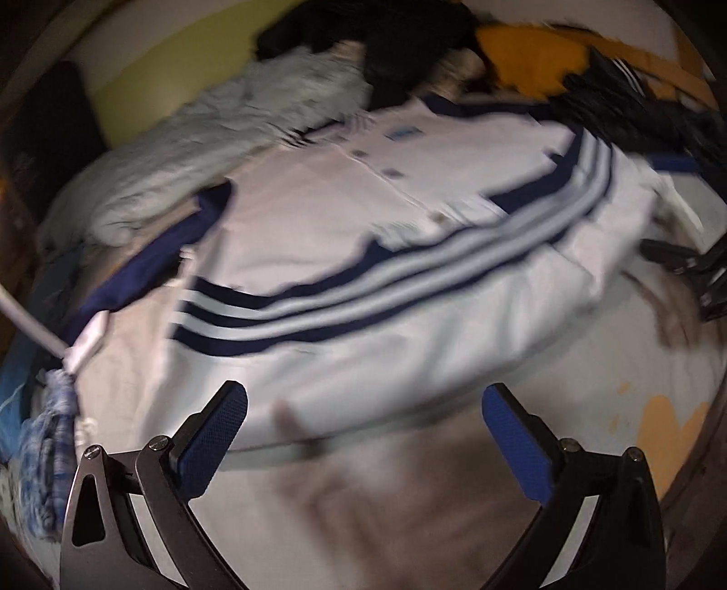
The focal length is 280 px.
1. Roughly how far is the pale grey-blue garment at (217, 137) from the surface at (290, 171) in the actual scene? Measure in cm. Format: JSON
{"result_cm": 44.2}
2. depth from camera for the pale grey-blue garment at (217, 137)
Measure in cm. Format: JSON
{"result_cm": 61.4}
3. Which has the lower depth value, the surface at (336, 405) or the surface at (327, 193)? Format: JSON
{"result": "surface at (336, 405)"}
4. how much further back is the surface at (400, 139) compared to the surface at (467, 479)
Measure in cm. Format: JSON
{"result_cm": 27.4}
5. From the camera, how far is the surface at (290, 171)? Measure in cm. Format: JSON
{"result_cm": 41.1}
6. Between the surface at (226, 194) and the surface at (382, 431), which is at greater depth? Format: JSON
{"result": "surface at (226, 194)"}
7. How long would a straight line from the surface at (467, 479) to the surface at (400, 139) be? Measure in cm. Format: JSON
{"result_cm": 44.2}
